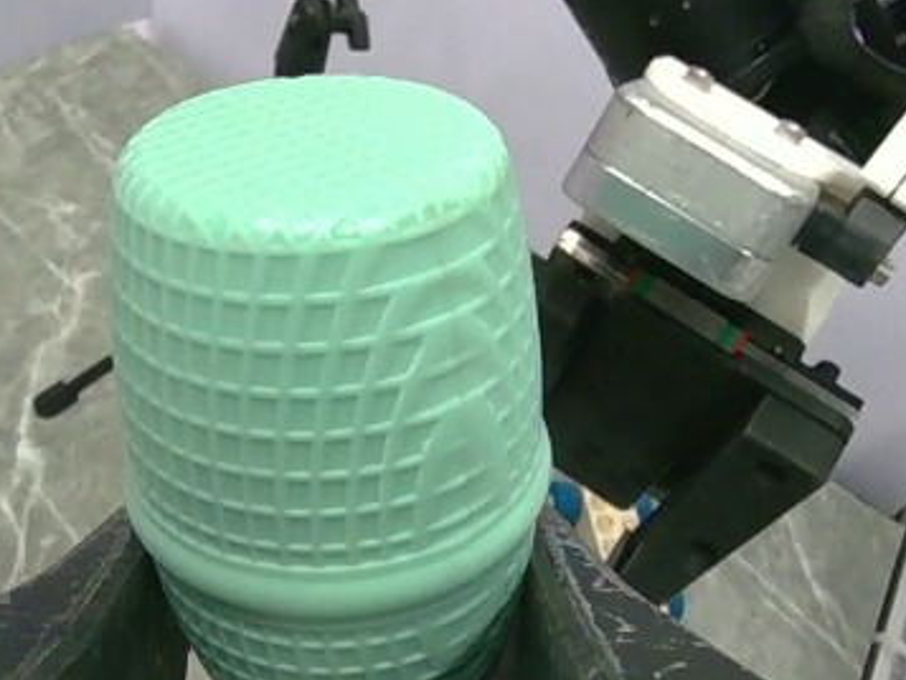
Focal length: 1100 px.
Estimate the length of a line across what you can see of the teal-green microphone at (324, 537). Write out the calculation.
True span ≈ 3.8 cm
Edge pixels: (150, 553), (534, 518)
Span in the image = √((534 - 150)² + (553 - 518)²) = 386 px
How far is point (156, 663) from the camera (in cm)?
11.6
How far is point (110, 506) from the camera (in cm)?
55.5
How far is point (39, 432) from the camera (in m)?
0.574
